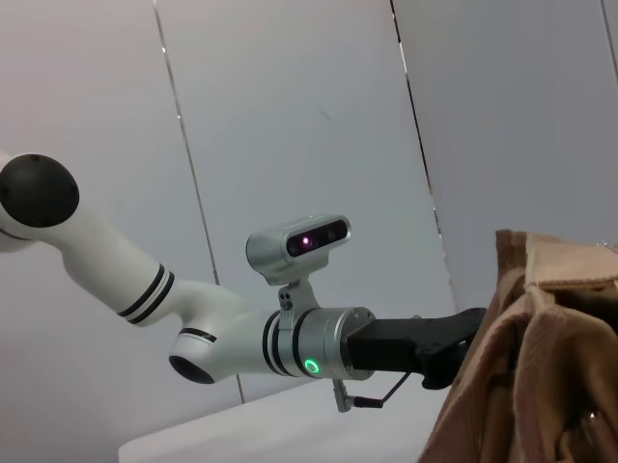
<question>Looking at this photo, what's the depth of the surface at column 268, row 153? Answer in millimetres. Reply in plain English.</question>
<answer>The surface at column 268, row 153 is at a depth of 947 mm.</answer>
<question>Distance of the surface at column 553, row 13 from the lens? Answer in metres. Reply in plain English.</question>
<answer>The surface at column 553, row 13 has a depth from the camera of 0.726 m.</answer>
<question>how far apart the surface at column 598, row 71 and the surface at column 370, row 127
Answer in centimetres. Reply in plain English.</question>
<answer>The distance from the surface at column 598, row 71 to the surface at column 370, row 127 is 39.8 cm.</answer>
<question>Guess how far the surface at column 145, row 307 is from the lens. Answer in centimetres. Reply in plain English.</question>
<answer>The surface at column 145, row 307 has a depth from the camera of 58.5 cm.</answer>
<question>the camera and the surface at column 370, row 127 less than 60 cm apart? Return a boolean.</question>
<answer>False</answer>
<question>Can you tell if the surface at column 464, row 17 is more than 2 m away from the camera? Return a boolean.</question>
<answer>False</answer>
